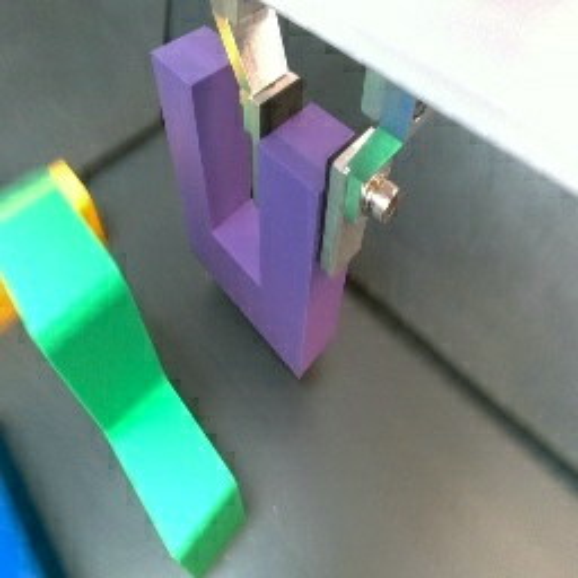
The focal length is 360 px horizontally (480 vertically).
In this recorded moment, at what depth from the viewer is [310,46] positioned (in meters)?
0.259

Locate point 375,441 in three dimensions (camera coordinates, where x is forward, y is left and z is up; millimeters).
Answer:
(197, -52, -63)

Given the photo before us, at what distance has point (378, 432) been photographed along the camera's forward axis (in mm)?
199

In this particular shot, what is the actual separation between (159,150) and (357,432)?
254 mm

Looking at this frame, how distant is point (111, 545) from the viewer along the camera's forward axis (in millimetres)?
171

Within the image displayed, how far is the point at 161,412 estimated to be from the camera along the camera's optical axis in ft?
0.514

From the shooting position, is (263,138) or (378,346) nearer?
(263,138)

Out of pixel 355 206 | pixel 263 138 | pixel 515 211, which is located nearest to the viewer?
pixel 355 206

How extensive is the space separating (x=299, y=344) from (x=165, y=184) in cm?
18.0

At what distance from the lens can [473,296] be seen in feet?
0.672

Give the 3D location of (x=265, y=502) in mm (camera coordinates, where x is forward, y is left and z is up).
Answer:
(181, 9, -81)

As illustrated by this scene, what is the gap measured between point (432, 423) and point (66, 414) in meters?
0.211

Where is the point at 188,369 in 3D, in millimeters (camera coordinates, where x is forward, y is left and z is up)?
(218, 58, -36)

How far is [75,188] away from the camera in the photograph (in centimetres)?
24.2

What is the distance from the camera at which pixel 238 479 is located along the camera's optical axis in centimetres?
18.7

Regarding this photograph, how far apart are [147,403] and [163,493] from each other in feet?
0.105

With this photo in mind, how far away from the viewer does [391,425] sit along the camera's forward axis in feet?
0.660

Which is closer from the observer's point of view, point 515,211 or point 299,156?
point 299,156

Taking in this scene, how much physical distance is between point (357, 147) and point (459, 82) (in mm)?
63

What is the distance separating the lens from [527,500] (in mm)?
182

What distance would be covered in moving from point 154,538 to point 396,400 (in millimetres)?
142

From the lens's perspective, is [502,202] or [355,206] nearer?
[355,206]

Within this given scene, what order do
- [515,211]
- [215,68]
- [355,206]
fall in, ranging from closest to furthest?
[355,206], [215,68], [515,211]
